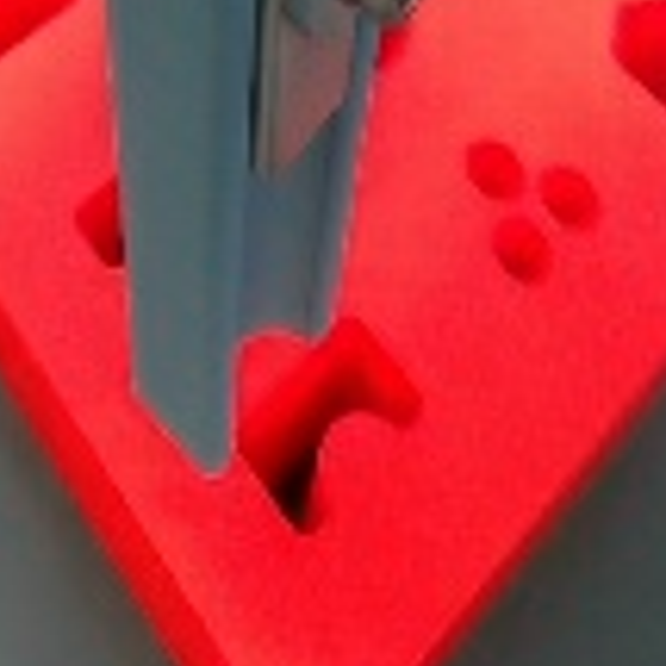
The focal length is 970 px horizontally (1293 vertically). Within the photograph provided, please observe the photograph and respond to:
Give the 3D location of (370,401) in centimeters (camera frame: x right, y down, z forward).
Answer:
(0.9, 1.3, 26.0)

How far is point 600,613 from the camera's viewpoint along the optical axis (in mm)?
280

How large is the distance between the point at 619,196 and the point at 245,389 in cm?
11.1

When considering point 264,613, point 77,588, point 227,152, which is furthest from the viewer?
point 77,588

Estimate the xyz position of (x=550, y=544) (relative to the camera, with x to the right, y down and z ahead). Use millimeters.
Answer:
(59, 44, 285)

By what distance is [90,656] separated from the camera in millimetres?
254

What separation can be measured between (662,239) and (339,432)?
3.86 inches

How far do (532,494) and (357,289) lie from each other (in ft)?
0.182

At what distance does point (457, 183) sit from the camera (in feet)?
0.881

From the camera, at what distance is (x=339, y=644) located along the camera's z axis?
21.5 cm

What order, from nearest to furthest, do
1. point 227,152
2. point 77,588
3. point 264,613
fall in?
point 227,152
point 264,613
point 77,588

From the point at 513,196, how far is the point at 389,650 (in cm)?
10.8

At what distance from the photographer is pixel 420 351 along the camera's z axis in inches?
9.69

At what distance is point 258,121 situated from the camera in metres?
0.138

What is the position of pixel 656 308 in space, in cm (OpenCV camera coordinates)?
(8.0, -0.5, 26.0)

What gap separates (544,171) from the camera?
0.900ft

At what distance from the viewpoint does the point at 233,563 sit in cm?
21.8

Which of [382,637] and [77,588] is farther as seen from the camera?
[77,588]

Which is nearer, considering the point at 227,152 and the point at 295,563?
the point at 227,152

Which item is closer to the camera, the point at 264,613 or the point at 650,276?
the point at 264,613

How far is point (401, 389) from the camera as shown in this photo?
0.246 m

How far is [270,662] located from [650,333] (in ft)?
0.379

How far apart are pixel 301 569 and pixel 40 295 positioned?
8.3 centimetres
